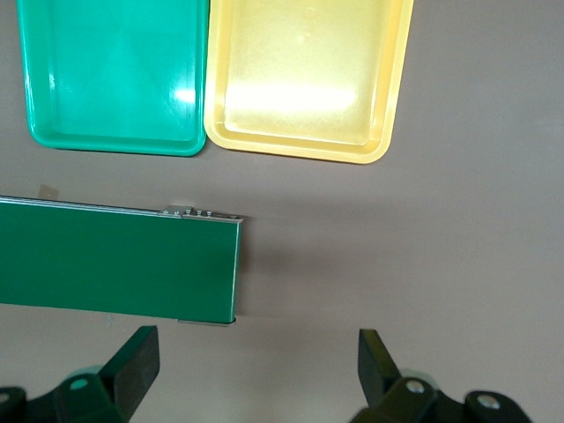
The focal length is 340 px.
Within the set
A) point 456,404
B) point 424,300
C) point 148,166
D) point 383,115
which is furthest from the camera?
point 424,300

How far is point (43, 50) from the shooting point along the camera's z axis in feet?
1.57

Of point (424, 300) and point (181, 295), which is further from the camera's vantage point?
point (424, 300)

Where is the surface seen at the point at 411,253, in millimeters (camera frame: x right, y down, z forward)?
(203, 64, 541)

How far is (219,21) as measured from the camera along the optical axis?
0.45 meters

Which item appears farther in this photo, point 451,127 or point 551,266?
point 551,266

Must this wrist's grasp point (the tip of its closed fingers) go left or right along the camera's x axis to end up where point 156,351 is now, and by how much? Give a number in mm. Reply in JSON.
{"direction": "left", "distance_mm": 45}

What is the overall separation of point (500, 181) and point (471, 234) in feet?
0.30

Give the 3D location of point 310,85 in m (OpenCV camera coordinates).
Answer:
(0.038, -0.184, 0.492)

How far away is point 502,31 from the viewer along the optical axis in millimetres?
476

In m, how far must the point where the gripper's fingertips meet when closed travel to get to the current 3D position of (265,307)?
0.41

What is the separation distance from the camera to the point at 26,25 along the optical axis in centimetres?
45.9

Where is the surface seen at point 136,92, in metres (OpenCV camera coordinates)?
(-0.216, -0.176, 0.494)

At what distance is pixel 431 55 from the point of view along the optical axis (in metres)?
0.48

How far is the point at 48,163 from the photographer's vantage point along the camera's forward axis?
0.52m

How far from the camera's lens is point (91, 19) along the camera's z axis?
47.5cm

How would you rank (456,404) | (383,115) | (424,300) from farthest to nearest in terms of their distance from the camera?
(424,300) → (383,115) → (456,404)

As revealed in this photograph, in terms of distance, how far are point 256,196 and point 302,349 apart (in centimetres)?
27.0

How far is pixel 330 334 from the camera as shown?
22.38 inches

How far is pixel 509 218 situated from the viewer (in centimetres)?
53.0

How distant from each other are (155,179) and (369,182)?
327 millimetres

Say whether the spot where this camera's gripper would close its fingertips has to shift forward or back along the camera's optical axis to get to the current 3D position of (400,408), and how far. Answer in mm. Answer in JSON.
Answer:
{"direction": "back", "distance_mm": 70}

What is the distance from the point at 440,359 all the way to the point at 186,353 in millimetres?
433

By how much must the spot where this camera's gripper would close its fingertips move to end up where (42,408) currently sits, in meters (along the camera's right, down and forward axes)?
(-0.061, -0.001, -0.063)

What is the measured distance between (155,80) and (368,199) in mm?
361

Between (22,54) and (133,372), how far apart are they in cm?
53.0
